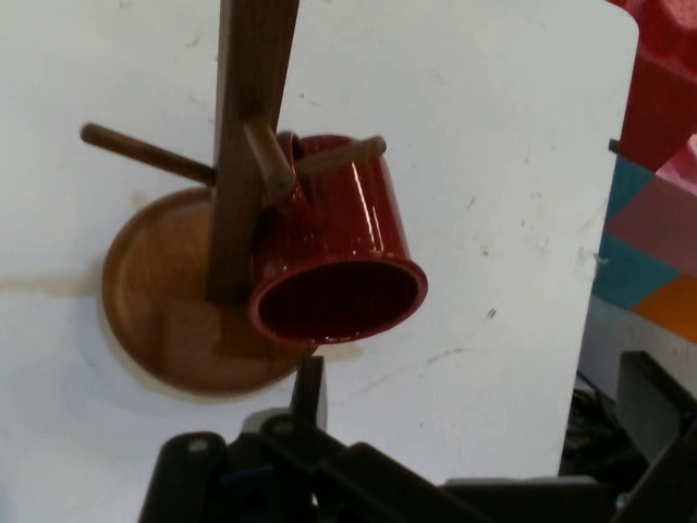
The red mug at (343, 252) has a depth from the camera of 32.7 centimetres.
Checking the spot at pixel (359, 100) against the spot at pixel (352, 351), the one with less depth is the spot at pixel (352, 351).
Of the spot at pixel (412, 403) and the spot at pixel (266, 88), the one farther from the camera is the spot at pixel (412, 403).
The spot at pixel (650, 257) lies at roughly 112.1 centimetres from the camera.
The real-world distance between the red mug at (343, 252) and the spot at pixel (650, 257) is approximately 94.4 centimetres.
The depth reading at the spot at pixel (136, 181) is 47.7 centimetres.
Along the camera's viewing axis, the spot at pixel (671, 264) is 111.1 centimetres out.
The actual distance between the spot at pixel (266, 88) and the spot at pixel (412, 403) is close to 26.4 centimetres.
